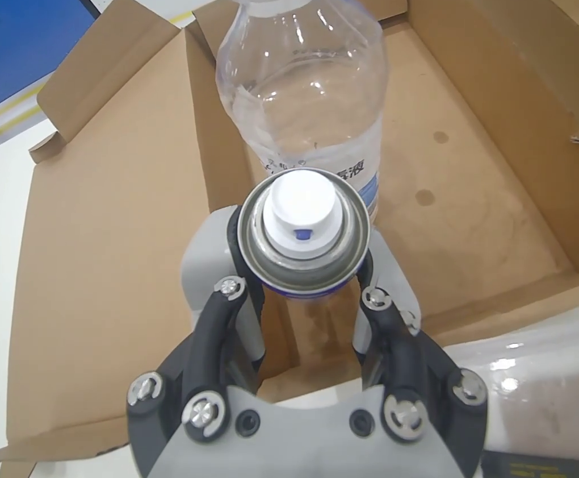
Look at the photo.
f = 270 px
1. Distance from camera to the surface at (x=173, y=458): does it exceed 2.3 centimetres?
Yes
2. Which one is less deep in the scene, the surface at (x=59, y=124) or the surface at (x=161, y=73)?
The surface at (x=161, y=73)
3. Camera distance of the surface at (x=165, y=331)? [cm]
15.1 centimetres
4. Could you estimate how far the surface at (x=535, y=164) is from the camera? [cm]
16.7 centimetres
